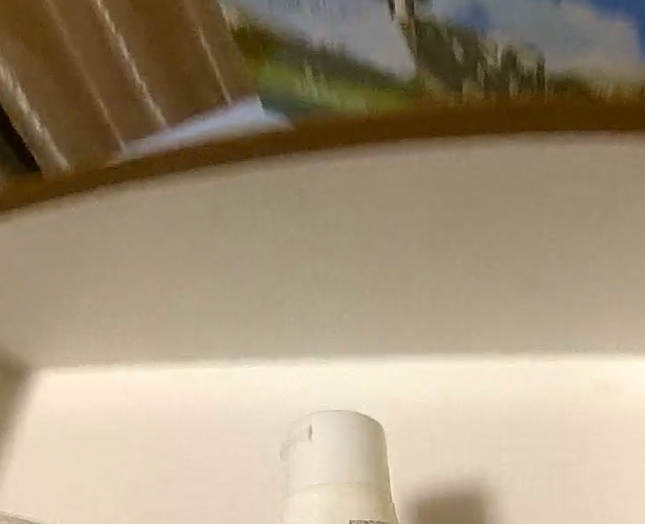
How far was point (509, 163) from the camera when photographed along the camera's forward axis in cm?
18.5

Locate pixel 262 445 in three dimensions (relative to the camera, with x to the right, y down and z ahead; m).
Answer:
(-0.024, 0.072, 0.260)

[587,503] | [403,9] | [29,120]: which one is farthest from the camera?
[29,120]

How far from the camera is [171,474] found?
0.867 feet

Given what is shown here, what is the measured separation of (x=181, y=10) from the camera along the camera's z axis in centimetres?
128.7

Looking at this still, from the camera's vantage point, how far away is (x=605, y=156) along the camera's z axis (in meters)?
0.17

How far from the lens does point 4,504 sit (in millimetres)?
280

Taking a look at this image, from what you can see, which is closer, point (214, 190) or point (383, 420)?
point (214, 190)

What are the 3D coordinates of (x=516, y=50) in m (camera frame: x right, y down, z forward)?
(0.072, -0.084, 0.243)

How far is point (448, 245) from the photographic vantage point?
214 mm

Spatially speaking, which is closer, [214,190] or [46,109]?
[214,190]

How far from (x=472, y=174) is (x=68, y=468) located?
0.22 metres

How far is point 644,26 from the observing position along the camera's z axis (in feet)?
0.63

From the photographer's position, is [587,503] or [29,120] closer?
[587,503]

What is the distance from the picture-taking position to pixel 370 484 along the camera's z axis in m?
0.14

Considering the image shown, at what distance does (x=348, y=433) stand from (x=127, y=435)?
0.17m

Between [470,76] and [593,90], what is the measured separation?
0.06 m

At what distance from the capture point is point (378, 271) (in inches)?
9.10

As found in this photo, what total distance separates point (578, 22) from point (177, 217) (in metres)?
0.15

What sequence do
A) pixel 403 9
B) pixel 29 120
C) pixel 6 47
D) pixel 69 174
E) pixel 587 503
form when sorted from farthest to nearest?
1. pixel 29 120
2. pixel 6 47
3. pixel 403 9
4. pixel 69 174
5. pixel 587 503

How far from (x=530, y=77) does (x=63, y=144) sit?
1.31m

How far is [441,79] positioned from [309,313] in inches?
4.76

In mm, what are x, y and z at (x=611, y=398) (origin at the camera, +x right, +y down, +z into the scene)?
(107, 47, 230)
